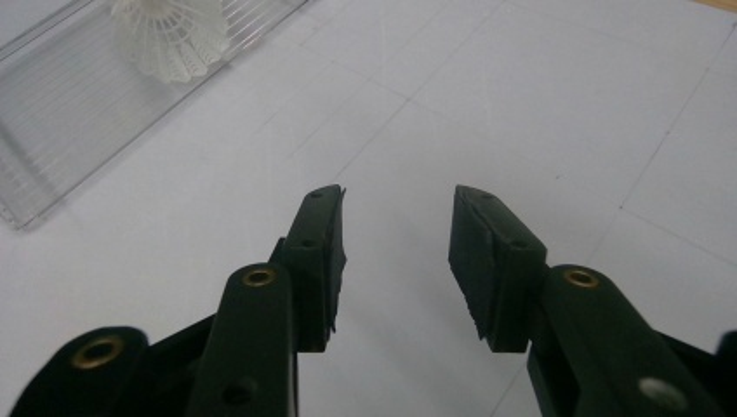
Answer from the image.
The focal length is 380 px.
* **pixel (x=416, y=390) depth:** 14.9 centimeters
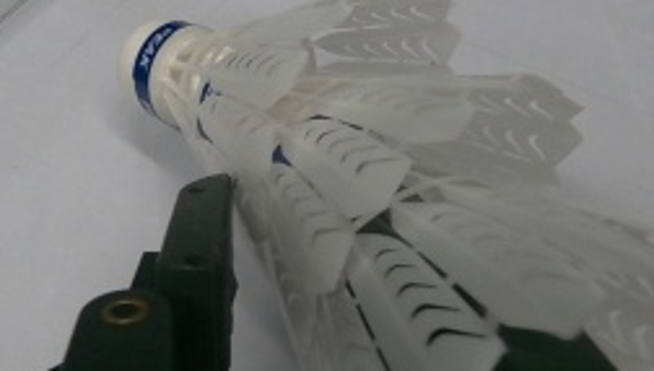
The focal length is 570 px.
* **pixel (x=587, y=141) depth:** 14.1 centimeters
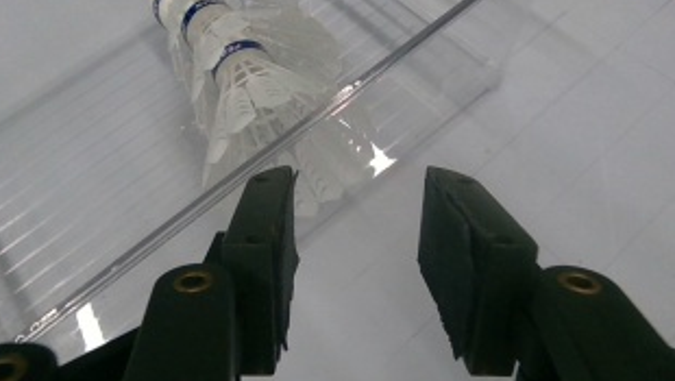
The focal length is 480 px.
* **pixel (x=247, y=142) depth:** 14.8 centimeters
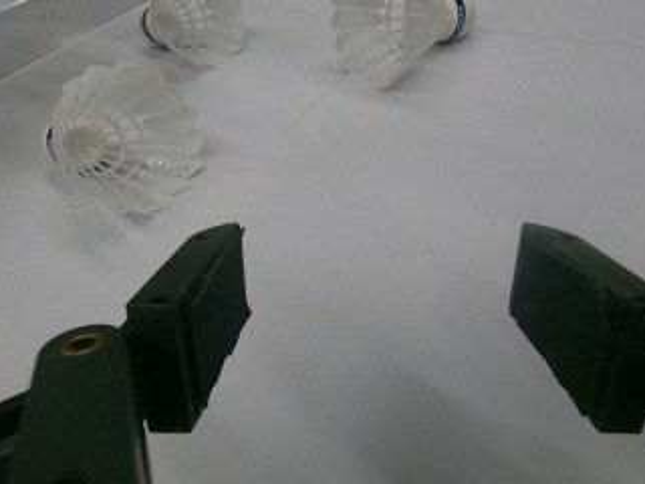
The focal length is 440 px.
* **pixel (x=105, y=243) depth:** 19.1 centimeters
